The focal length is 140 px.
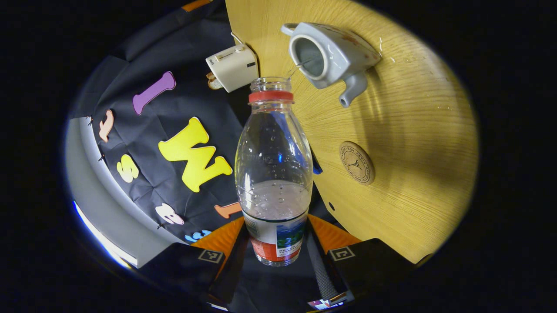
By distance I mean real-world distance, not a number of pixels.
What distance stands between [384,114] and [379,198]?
0.193 meters

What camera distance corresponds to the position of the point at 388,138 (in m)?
0.138

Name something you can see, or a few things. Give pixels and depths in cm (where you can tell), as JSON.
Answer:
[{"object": "water bottle", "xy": [274, 174]}, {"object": "open teapot", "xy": [326, 54]}, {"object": "coaster", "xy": [357, 162], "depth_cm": 24.6}]

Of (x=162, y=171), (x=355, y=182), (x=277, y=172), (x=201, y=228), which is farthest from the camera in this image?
(x=201, y=228)

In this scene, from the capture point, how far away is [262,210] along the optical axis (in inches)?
3.33

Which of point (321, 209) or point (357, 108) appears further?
point (321, 209)

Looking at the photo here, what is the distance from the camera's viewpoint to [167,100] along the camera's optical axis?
18.84 inches

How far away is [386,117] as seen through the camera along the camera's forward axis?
12.3 cm

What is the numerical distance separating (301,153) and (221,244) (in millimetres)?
92

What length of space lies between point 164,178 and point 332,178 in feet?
2.866

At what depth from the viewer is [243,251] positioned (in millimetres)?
88

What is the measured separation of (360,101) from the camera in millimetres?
149

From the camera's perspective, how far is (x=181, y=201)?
674mm

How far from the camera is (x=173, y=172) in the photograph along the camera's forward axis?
2.026ft

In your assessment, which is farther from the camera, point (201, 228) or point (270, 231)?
point (201, 228)

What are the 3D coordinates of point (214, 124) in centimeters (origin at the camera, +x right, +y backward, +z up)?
(-29.0, -57.1, 18.8)

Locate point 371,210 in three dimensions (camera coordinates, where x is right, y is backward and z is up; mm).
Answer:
(228, -264, -140)

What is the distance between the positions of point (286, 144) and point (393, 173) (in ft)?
0.615
